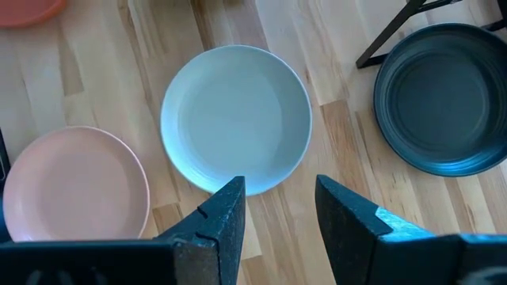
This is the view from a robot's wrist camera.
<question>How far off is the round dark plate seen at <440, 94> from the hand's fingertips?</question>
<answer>approx. 34.6 cm</answer>
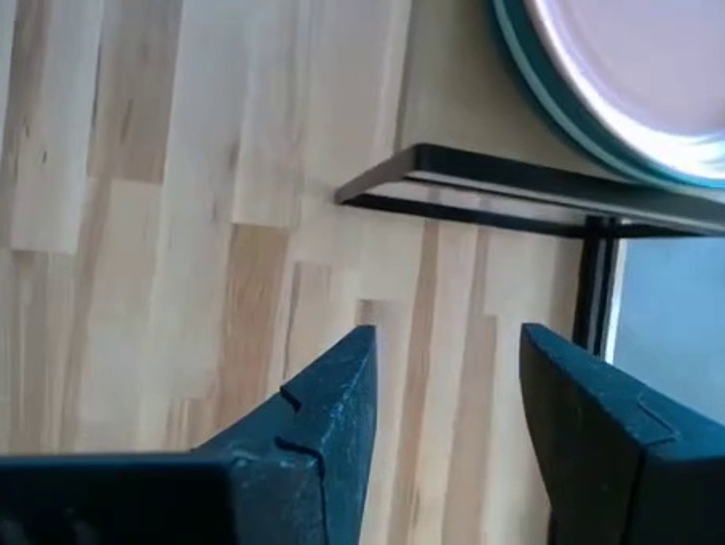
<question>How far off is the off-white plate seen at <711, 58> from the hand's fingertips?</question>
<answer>approx. 20.6 cm</answer>
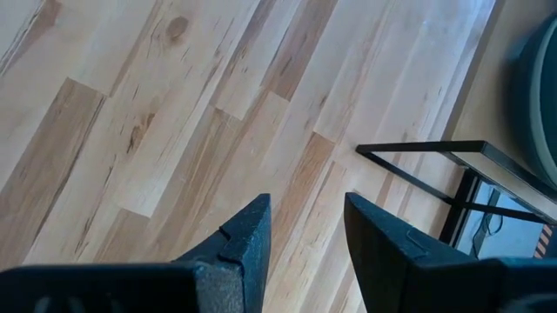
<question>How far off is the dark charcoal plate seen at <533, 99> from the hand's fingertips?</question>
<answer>approx. 24.6 cm</answer>
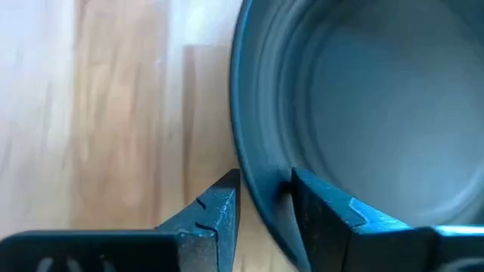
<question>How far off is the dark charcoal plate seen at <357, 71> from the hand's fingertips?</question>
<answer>approx. 6.9 cm</answer>
